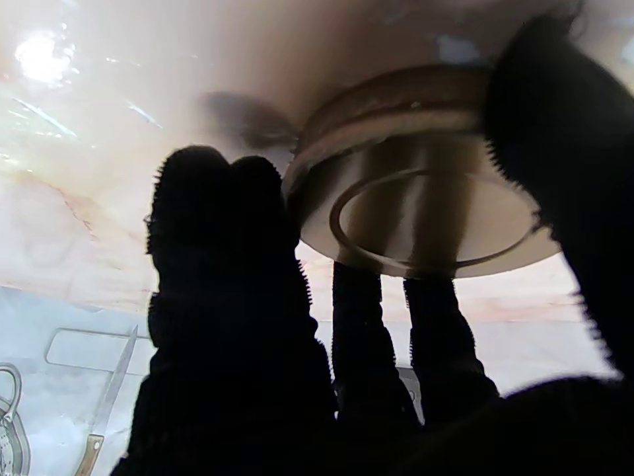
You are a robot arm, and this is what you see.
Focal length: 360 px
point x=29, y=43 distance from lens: 9 centimeters.
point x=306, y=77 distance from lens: 9 centimeters.
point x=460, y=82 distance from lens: 8 centimeters.
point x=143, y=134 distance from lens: 12 centimeters.
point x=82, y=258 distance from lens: 25 centimeters.
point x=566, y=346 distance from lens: 36 centimeters.
